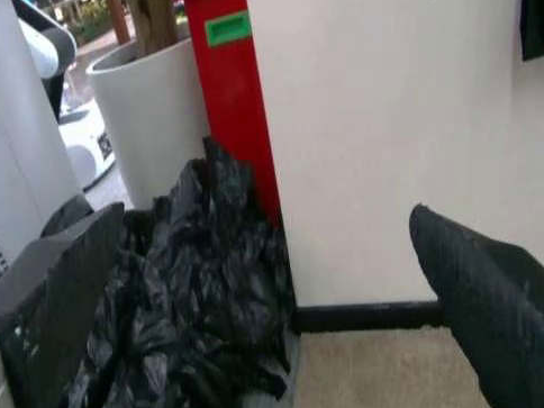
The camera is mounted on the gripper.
how far the surface at [305, 83] from the surface at [69, 146]
Tell me briefly.
Answer:
approx 1.384 metres
How much distance separates the camera from the surface at [69, 146]? Tell me briefly.
Answer:
1.601 metres or so.
Camera-to-surface at [144, 38] range? Answer in a sentence.
Answer:
I'd estimate 0.966 metres.
Depth comparison between the surface at [434, 344] and the surface at [197, 369]: which is farther? Answer in a sentence.
Answer:
My answer is the surface at [434, 344].
For this image, determine the depth of the surface at [305, 83]. Answer in a sentence.
Answer:
That's 0.641 metres.
